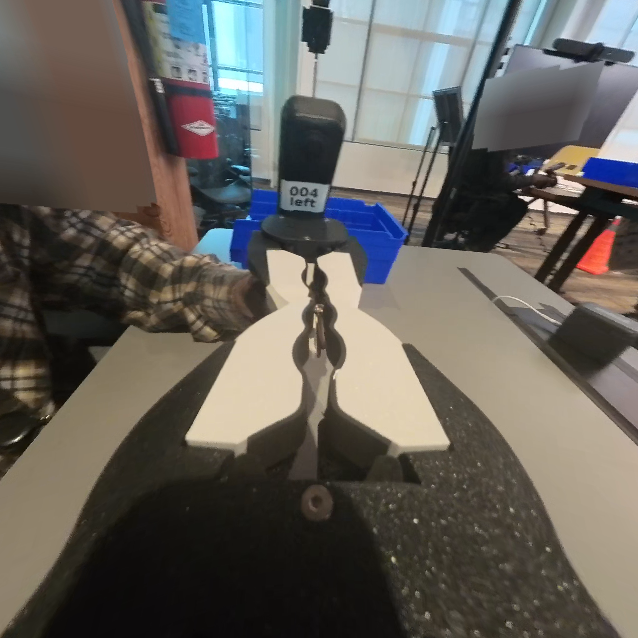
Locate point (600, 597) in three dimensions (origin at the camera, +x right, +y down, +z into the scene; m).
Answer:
(0.192, 0.190, 0.182)

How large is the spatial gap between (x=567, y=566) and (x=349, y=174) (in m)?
5.362

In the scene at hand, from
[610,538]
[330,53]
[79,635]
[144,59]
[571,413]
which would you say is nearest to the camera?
[79,635]

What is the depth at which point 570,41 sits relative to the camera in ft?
9.223

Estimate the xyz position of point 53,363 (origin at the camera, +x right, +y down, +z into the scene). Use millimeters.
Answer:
(-344, 58, 348)

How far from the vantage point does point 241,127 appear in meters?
2.829

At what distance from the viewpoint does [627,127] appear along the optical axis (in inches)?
173.44

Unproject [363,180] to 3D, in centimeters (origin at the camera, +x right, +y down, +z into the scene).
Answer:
(79.8, -246.7, 478.2)

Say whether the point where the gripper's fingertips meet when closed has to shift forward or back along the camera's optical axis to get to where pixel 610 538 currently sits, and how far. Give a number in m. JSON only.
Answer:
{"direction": "forward", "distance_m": 0.068}

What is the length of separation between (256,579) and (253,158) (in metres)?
4.932

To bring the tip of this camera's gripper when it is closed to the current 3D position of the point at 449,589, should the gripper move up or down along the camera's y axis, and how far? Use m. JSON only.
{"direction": "down", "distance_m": 0.050}

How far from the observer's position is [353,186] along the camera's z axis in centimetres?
482.9

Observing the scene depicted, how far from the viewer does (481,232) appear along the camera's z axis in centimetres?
232.0

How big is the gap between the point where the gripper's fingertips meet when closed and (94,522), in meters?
0.113

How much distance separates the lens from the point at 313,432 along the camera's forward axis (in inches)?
10.12

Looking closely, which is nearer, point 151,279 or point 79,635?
point 79,635

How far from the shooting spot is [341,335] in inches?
3.89

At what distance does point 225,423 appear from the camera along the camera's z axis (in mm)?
67

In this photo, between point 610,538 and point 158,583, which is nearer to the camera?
point 158,583

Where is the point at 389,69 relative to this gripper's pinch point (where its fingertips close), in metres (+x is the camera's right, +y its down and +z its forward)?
(1.055, -3.722, 3.856)

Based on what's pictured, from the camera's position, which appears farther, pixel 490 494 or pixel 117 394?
pixel 117 394

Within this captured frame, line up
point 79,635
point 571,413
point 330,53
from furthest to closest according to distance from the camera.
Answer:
point 330,53
point 571,413
point 79,635

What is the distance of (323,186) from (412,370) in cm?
18.7

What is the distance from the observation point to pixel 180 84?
53.7cm

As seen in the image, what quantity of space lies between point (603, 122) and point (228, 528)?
5.393m

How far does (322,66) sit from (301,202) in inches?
204.67

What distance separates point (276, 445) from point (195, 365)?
0.891 feet
